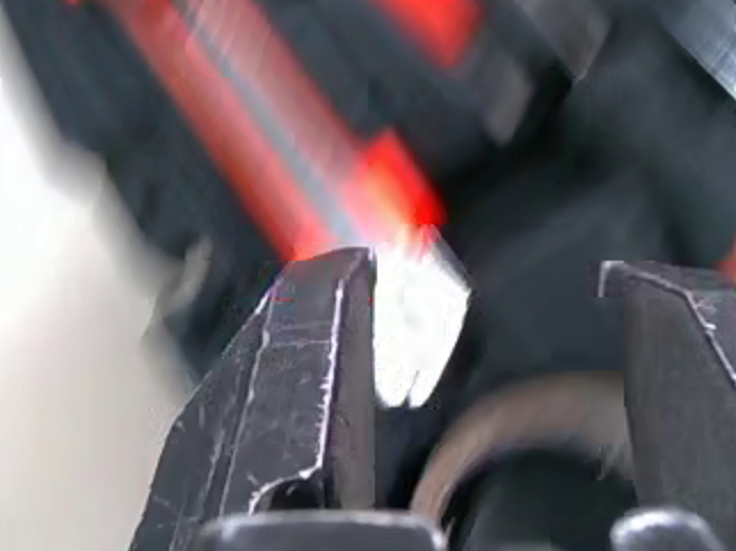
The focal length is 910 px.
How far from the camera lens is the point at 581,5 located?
6.30 inches

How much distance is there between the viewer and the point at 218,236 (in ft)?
0.521

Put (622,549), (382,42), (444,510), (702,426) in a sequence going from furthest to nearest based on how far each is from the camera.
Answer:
(382,42), (444,510), (702,426), (622,549)

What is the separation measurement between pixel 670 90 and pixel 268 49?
0.072m

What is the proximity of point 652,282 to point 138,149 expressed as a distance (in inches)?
4.46

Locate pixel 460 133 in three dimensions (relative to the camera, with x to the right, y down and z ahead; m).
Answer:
(0.016, -0.025, 0.157)

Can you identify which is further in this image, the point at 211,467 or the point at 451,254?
the point at 451,254

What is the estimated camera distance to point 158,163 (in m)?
0.167

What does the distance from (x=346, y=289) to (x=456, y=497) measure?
0.036m

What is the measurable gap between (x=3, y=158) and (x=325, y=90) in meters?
0.069

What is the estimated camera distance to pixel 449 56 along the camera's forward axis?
161 mm

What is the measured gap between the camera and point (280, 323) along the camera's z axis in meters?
0.071

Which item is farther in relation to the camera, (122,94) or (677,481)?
(122,94)

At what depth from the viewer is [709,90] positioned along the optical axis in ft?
0.508

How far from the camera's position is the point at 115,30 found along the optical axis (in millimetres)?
176

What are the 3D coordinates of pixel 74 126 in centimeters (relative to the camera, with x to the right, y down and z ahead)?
(-5.4, -2.8, 17.1)

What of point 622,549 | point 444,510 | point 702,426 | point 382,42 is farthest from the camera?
point 382,42

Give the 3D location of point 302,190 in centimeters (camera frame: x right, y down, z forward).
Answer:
(-1.1, -1.4, 15.5)

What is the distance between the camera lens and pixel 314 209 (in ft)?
0.501

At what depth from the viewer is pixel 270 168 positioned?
0.521 feet

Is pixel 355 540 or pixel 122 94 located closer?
pixel 355 540

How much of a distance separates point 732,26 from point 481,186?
0.177 feet
